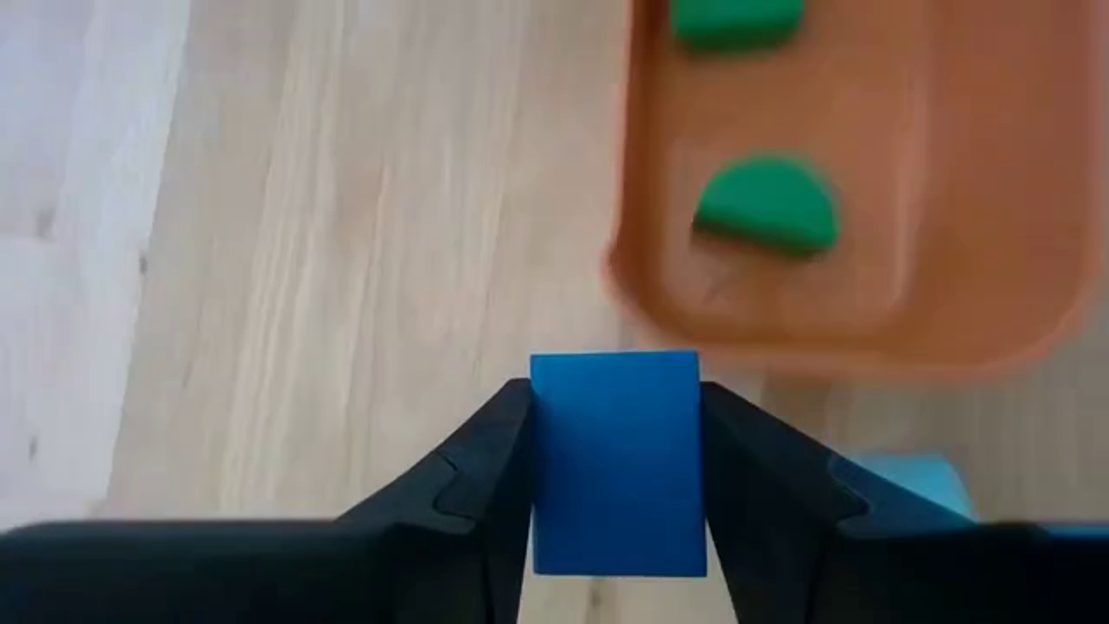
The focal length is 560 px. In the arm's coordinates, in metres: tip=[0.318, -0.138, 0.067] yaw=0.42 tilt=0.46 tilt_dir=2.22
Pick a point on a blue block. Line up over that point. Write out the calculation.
Blue block: at (617, 399)
Where the gripper would land: (610, 415)
Offset right in the picture: about 0.002 m
Offset up in the picture: about 0.004 m
Picture right, in the arm's axes = (cos(yaw), sin(yaw)) = (cos(0.42), sin(0.42)) = (0.913, 0.408)
Picture up, in the arm's axes = (-sin(yaw), cos(yaw)) = (-0.408, 0.913)
Move = offset right * picture right + offset up * picture up = 0.002 * (0.913, 0.408) + 0.004 * (-0.408, 0.913) = (0.000, 0.004) m
Goal = tip + move = (0.318, -0.138) + (0.000, 0.004) = (0.318, -0.134) m
Distance to move = sqrt(0.000^2 + 0.004^2) = 0.004 m
Already lined up (within 0.02 m)? 0.004 < 0.02, so yes
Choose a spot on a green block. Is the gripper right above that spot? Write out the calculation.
Green block: at (768, 205)
Where the gripper would land: (610, 415)
Offset right in the picture: about 0.043 m
Offset up in the picture: about 0.055 m
Picture right, in the arm's axes = (cos(yaw), sin(yaw)) = (cos(0.42), sin(0.42)) = (0.913, 0.408)
Picture up, in the arm's axes = (-sin(yaw), cos(yaw)) = (-0.408, 0.913)
Move = offset right * picture right + offset up * picture up = 0.043 * (0.913, 0.408) + 0.055 * (-0.408, 0.913) = (0.017, 0.068) m
Goal = tip + move = (0.318, -0.138) + (0.017, 0.068) = (0.335, -0.070) m
Distance to move = sqrt(0.017^2 + 0.068^2) = 0.070 m
Lined up (within 0.02 m)? 0.070 >= 0.02, so no
